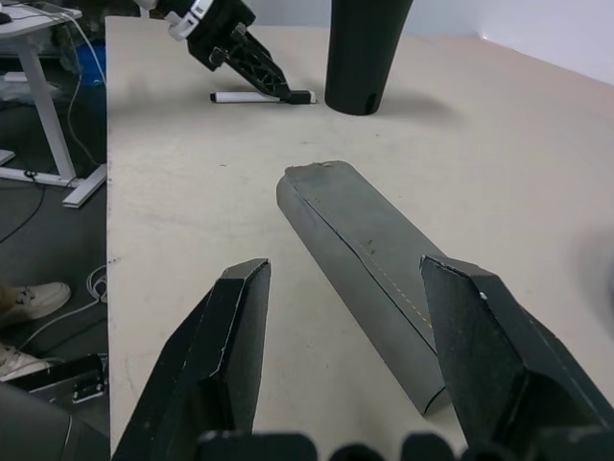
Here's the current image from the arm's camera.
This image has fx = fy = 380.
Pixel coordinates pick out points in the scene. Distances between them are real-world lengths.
pixel (445, 303) / pixel (422, 172) distance - 9 in
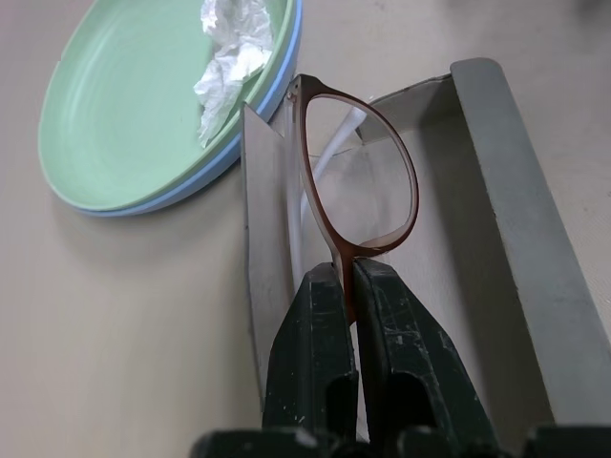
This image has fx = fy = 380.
pixel (81, 172) / pixel (458, 331) distance - 9 in
